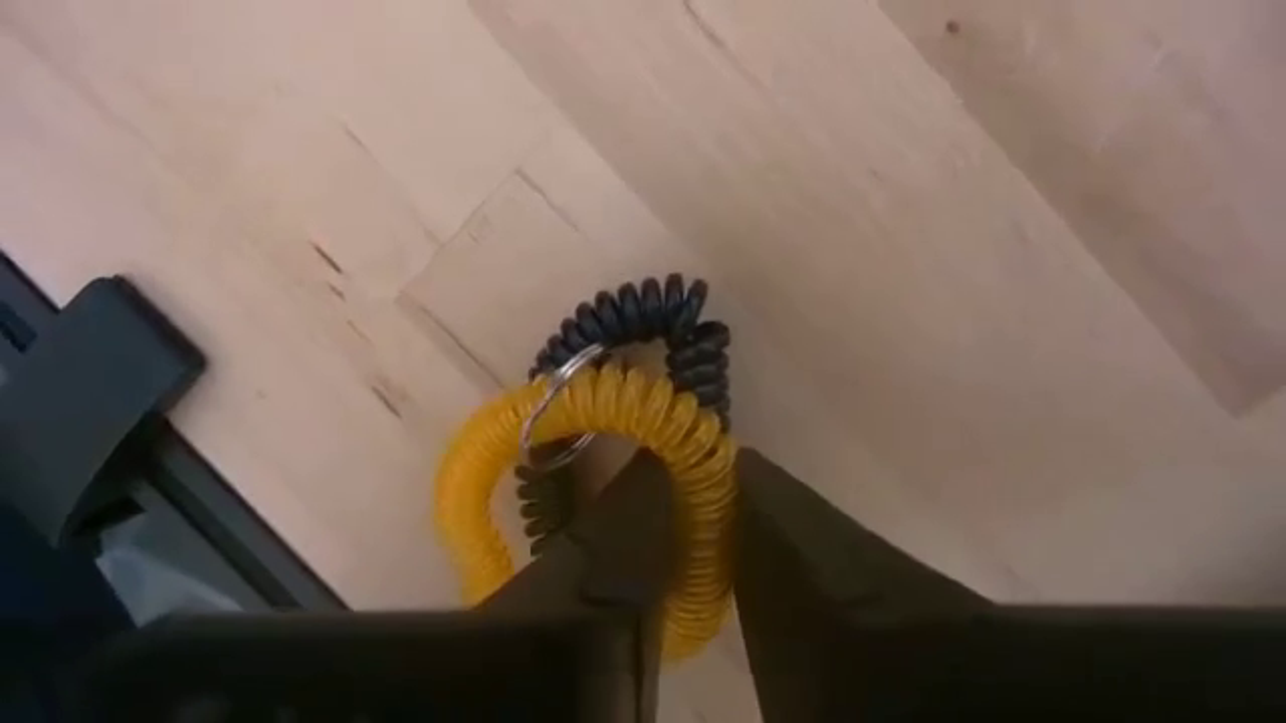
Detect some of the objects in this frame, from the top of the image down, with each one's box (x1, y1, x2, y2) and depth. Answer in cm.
black plastic part: [0, 253, 346, 611], 13.6 cm
black spiral coil keychain: [516, 273, 731, 554], 10.1 cm
black plastic part: [0, 277, 205, 546], 12.6 cm

